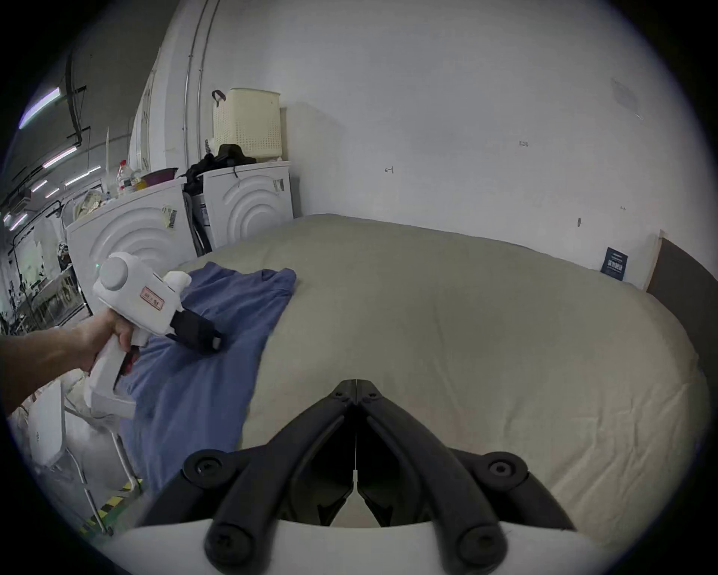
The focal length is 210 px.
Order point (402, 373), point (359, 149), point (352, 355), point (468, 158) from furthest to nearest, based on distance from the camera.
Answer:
point (359, 149), point (468, 158), point (352, 355), point (402, 373)

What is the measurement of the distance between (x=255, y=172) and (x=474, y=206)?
1.097m

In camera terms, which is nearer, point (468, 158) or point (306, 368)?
point (306, 368)

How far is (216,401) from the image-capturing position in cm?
21.1

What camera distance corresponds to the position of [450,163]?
81.1 centimetres

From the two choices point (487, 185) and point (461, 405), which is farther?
point (487, 185)

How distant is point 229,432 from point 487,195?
3.676 ft

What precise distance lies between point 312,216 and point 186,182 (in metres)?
0.707

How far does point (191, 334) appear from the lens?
239mm

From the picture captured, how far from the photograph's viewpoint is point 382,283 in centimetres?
46.3

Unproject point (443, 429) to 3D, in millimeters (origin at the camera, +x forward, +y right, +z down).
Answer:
(188, 92, 155)

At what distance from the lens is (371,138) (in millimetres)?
927

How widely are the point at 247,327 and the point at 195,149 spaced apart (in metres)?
1.787

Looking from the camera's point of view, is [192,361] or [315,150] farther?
[315,150]

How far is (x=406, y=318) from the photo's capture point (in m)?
0.357

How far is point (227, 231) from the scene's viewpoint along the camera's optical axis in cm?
87.9

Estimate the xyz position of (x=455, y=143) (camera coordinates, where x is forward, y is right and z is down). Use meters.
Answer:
(0.755, 0.437, -0.651)

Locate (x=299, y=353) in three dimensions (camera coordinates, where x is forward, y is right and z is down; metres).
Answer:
(0.295, -0.087, 0.095)

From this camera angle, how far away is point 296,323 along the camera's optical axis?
352 millimetres

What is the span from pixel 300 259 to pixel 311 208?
0.851 metres

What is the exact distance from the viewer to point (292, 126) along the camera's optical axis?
1.086m

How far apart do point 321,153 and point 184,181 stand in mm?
782

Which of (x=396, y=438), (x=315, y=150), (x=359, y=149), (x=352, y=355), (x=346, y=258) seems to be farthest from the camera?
(x=315, y=150)
